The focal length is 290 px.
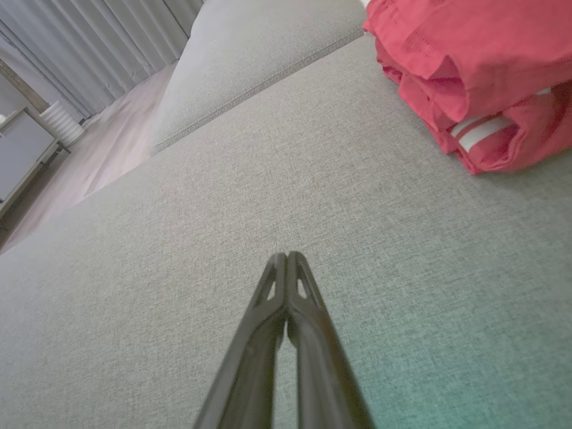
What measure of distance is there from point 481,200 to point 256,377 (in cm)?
14.6

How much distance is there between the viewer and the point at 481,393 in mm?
104

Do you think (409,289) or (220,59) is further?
(220,59)

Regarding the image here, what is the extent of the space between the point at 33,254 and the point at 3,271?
0.079 metres

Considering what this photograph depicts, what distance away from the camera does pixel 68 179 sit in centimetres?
214.8

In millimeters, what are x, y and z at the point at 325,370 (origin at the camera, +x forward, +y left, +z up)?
(58, -8, -32)

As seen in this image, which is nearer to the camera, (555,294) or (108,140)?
(555,294)

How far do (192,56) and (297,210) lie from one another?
2.764 feet

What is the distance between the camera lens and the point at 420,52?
176 mm

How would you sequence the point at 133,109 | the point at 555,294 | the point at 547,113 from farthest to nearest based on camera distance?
the point at 133,109 → the point at 547,113 → the point at 555,294

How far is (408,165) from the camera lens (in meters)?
0.185

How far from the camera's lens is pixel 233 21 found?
0.874m

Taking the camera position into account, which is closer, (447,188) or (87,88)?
(447,188)

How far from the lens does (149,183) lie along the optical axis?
336mm

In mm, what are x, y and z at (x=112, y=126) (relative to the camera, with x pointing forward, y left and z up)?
(2607, 1519, 769)

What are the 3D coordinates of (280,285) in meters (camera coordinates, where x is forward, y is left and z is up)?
(0.083, 0.001, -0.021)

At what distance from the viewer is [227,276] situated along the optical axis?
18.8 centimetres

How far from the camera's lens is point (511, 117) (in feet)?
0.442

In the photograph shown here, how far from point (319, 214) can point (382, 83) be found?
5.75 inches

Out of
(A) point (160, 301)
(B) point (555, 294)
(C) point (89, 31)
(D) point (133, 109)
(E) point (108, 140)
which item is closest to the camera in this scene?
(B) point (555, 294)

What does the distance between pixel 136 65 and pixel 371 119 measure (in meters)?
3.848

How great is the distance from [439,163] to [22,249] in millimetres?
548

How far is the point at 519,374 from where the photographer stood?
4.06 inches
